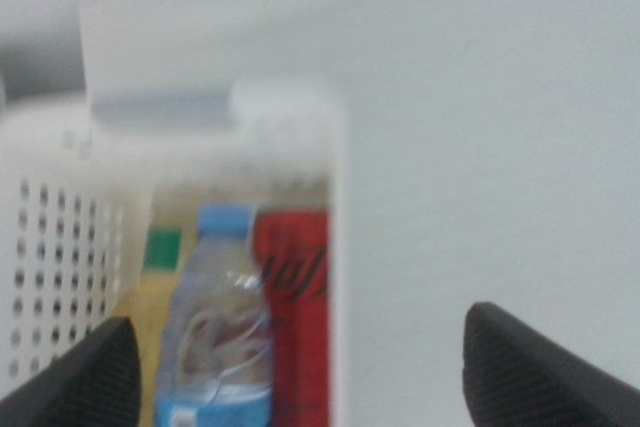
the red can seen at (298, 298) fingertip range:
7 inches
measured fingertip distance to the yellow tea bottle seen at (155, 279):
10 inches
